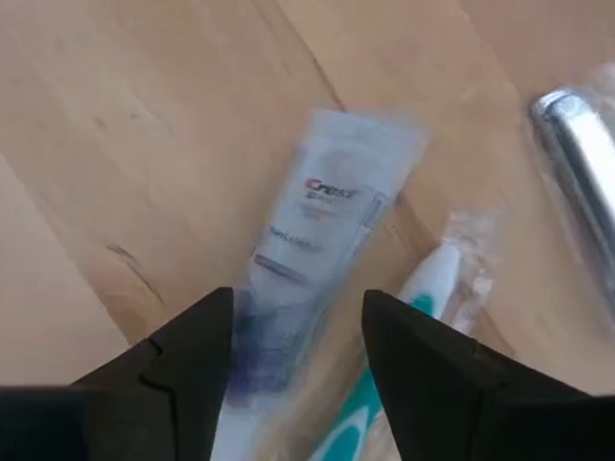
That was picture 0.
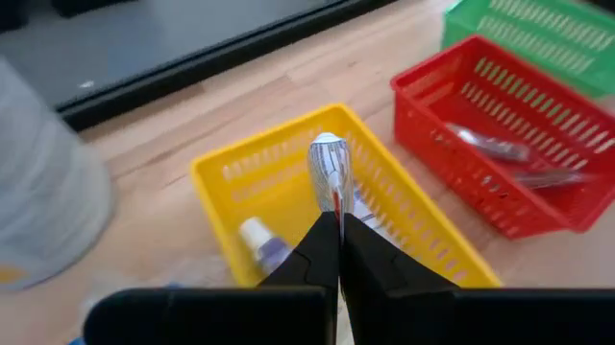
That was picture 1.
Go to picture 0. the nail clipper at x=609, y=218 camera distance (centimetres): 13
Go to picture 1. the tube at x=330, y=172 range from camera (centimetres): 12
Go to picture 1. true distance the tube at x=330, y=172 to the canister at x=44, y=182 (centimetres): 16
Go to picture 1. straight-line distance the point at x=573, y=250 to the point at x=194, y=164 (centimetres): 27
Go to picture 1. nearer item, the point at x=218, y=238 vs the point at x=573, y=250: point at x=218, y=238
